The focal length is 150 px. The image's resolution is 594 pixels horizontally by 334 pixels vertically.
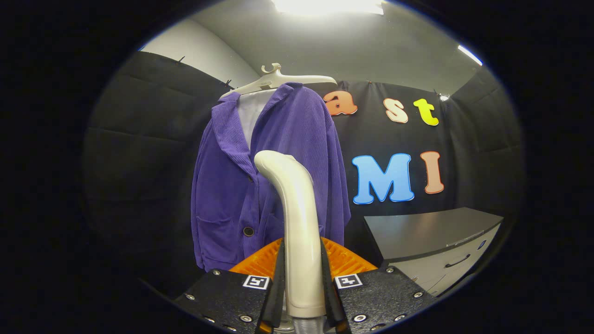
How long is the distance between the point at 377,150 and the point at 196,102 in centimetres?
125.4

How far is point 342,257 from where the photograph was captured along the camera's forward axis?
0.098 meters

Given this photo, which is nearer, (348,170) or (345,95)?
(348,170)

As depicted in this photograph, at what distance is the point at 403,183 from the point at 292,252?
83.5 cm

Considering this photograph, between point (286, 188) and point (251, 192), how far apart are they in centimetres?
15.2

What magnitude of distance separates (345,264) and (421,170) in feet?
2.972

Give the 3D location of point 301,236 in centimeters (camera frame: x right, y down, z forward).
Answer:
(0.0, 5.9, 11.3)

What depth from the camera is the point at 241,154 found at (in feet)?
0.946

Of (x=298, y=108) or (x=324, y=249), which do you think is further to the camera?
(x=298, y=108)

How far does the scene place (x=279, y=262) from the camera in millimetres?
92

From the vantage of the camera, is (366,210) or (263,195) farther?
(366,210)

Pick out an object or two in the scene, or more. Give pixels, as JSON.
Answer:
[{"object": "cabinet", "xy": [431, 241]}, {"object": "pale hanger", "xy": [274, 81]}]

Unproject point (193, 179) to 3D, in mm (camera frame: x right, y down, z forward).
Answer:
(-314, 21, 362)

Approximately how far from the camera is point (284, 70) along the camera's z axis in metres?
2.310

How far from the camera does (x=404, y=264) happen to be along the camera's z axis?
187mm

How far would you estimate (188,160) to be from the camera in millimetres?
728

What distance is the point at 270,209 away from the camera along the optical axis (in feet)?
0.818

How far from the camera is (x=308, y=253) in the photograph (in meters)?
0.102
